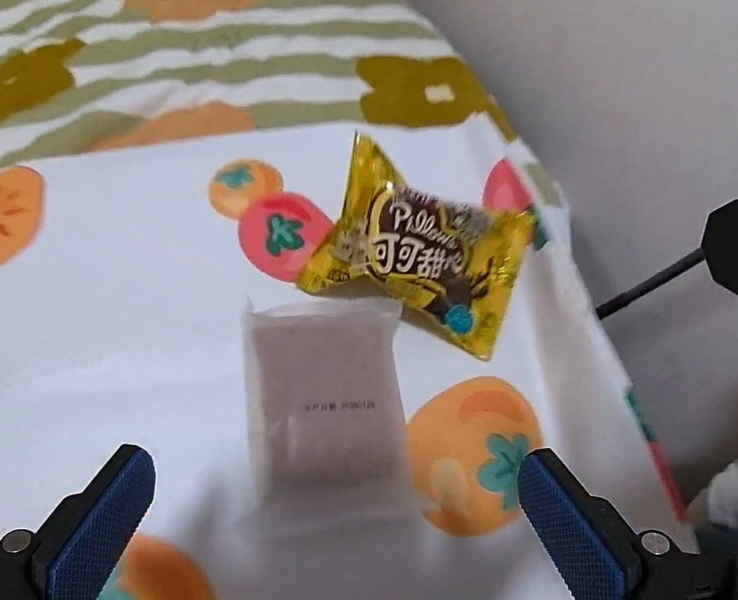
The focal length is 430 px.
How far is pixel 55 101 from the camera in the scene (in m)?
0.441

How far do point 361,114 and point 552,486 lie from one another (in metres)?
0.538

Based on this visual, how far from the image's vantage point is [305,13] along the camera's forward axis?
686mm

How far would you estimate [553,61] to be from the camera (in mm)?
671

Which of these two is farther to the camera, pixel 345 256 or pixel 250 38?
pixel 250 38

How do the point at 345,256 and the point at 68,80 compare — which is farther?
the point at 68,80

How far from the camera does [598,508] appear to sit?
7.6cm

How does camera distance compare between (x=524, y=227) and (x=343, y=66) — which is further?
(x=343, y=66)

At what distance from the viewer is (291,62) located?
0.578m

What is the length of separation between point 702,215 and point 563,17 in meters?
0.424

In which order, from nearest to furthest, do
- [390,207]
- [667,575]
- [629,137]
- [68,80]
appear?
1. [667,575]
2. [390,207]
3. [68,80]
4. [629,137]

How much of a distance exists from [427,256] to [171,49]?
60.3cm

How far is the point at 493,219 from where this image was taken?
8.98 inches

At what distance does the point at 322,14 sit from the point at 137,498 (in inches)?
33.38

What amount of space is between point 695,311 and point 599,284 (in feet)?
0.616

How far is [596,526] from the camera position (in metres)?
0.070

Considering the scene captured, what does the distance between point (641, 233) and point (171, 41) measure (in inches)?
32.04

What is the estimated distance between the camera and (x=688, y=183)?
0.504 metres

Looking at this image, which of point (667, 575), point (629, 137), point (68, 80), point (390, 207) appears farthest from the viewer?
point (629, 137)

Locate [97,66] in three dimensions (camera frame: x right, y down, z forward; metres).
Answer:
(-0.401, -0.365, 0.495)

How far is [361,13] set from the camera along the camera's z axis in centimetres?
72.8

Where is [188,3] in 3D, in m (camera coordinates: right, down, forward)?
(-0.327, -0.575, 0.635)

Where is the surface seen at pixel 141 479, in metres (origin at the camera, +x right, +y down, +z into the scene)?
(-0.056, 0.043, 0.089)
